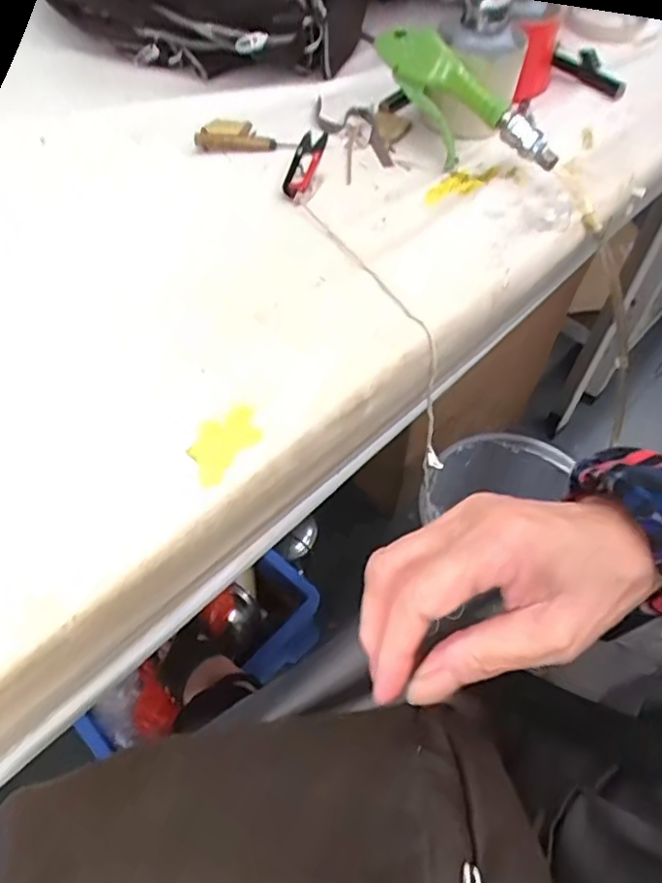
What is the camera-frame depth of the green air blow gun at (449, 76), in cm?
49.8
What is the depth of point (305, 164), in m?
0.52
